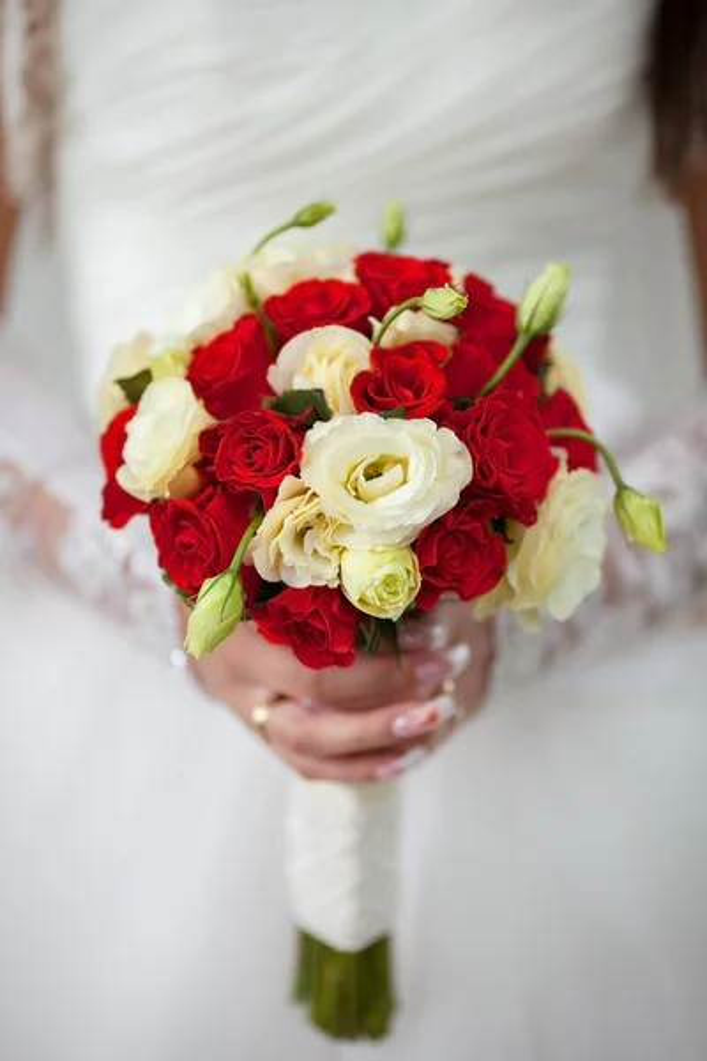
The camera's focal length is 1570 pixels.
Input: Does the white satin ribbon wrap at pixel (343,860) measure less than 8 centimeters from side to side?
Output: Yep
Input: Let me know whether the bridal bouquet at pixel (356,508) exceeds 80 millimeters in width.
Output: Yep
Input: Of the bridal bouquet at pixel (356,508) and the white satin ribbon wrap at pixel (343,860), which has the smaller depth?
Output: The bridal bouquet
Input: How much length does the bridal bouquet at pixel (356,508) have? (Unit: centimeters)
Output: 29.7 centimeters
